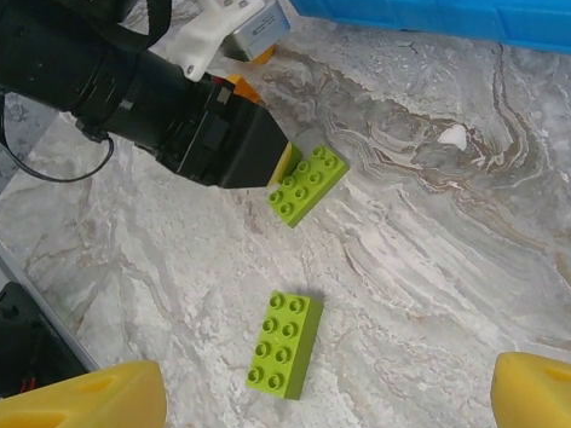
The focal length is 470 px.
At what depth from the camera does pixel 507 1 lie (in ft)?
0.885

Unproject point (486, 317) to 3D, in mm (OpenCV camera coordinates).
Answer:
(115, 59, 263)

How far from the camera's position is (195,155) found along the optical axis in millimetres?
288

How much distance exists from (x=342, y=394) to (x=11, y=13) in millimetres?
270

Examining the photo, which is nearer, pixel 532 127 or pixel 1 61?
pixel 1 61

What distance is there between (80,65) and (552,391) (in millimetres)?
259

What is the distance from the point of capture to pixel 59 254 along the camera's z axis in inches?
20.11

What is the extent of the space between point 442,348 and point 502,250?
6.8 centimetres

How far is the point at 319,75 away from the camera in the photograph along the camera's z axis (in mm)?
411

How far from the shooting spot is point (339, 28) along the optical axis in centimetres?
42.2

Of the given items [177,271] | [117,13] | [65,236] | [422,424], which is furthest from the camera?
[65,236]

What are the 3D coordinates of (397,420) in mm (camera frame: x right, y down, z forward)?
(64, 118, 268)

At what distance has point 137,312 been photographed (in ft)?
1.364

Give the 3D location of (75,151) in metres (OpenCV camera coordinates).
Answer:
(-0.250, -0.075, 0.580)

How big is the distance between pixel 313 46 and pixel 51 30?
24.6cm

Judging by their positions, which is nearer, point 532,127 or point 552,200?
point 552,200

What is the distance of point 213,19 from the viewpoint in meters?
0.296

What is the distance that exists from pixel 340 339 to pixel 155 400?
0.225 meters

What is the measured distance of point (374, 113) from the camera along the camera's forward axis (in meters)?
0.363

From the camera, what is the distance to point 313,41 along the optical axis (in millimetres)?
433

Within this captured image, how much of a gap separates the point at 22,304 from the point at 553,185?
0.491 metres

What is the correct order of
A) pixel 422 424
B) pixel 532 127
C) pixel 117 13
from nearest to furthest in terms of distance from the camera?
pixel 117 13 < pixel 422 424 < pixel 532 127

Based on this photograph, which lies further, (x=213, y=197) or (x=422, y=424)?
(x=213, y=197)
